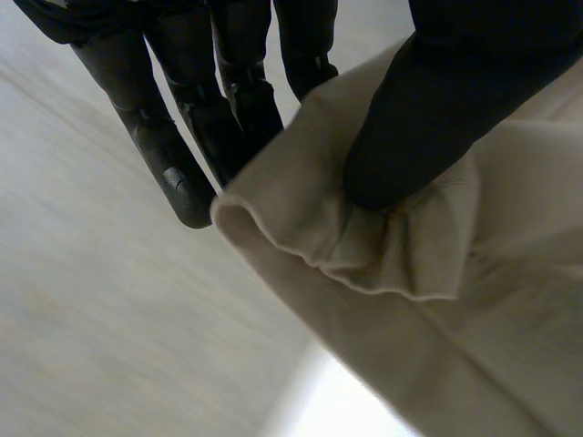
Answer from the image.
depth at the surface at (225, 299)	24 in.
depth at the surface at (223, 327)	23 in.
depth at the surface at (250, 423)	22 in.
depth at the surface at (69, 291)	21 in.
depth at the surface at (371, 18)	33 in.
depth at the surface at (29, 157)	22 in.
